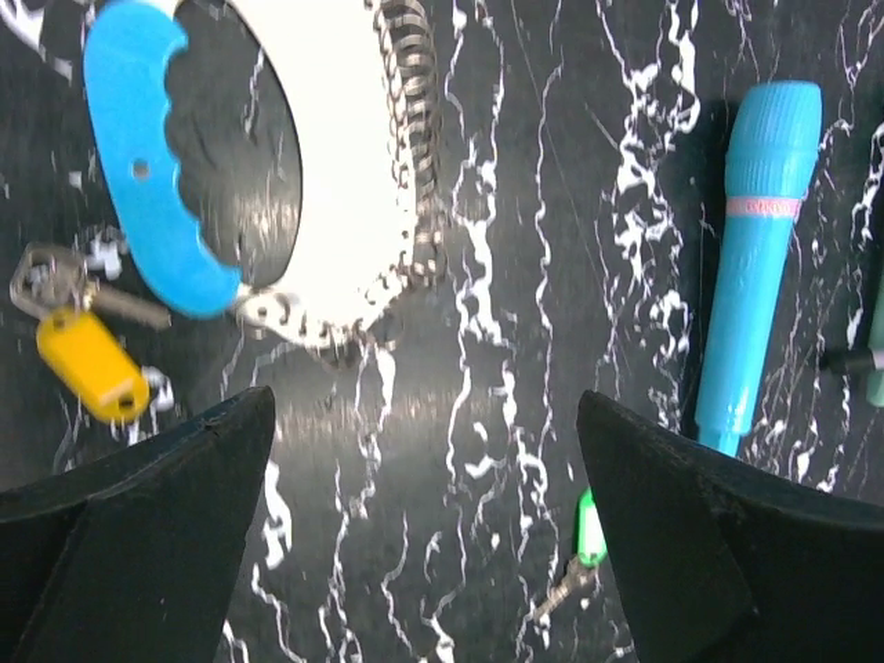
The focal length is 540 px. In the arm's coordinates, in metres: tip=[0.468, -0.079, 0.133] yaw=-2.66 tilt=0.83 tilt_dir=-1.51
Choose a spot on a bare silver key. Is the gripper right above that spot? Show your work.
Bare silver key: pixel (578, 573)
Going straight down, the gripper lands at: (331, 345)
Gap right in the image ≈ 0.154 m
Gap up in the image ≈ -0.155 m
Image right, in the arm's axes = (cos(yaw), sin(yaw)) = (cos(-2.66), sin(-2.66)) = (-0.886, -0.463)
Image up, in the arm's axes = (-sin(yaw), cos(yaw)) = (0.463, -0.886)
Move = gap right × image right + gap up × image up = 0.154 × (-0.886, -0.463) + (-0.155) × (0.463, -0.886) = (-0.208, 0.066) m
New position = tip + move = (0.468, -0.079) + (-0.208, 0.066) = (0.260, -0.013) m
Length of the move = √((-0.208)² + 0.066²) = 0.218 m
Lined up (within 0.02 m)? 0.218 ≥ 0.02, so no
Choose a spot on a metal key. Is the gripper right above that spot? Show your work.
Metal key: pixel (50, 279)
Going straight down, the gripper lands at: (331, 345)
Gap right in the image ≈ -0.106 m
Gap up in the image ≈ 0.031 m
Image right, in the arm's axes = (cos(yaw), sin(yaw)) = (cos(-2.66), sin(-2.66)) = (-0.886, -0.463)
Image up, in the arm's axes = (-sin(yaw), cos(yaw)) = (0.463, -0.886)
Move = gap right × image right + gap up × image up = -0.106 × (-0.886, -0.463) + 0.031 × (0.463, -0.886) = (0.108, 0.022) m
New position = tip + move = (0.468, -0.079) + (0.108, 0.022) = (0.576, -0.057) m
Length of the move = √(0.108² + 0.022²) = 0.110 m
Lined up (within 0.02 m)? 0.110 ≥ 0.02, so no
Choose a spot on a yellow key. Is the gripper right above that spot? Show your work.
Yellow key: pixel (75, 344)
Going straight down, the gripper lands at: (331, 345)
Gap right in the image ≈ -0.099 m
Gap up in the image ≈ 0.007 m
Image right, in the arm's axes = (cos(yaw), sin(yaw)) = (cos(-2.66), sin(-2.66)) = (-0.886, -0.463)
Image up, in the arm's axes = (-sin(yaw), cos(yaw)) = (0.463, -0.886)
Move = gap right × image right + gap up × image up = -0.099 × (-0.886, -0.463) + 0.007 × (0.463, -0.886) = (0.091, 0.040) m
New position = tip + move = (0.468, -0.079) + (0.091, 0.040) = (0.559, -0.039) m
Length of the move = √(0.091² + 0.040²) = 0.099 m
Lined up (within 0.02 m)? 0.099 ≥ 0.02, so no
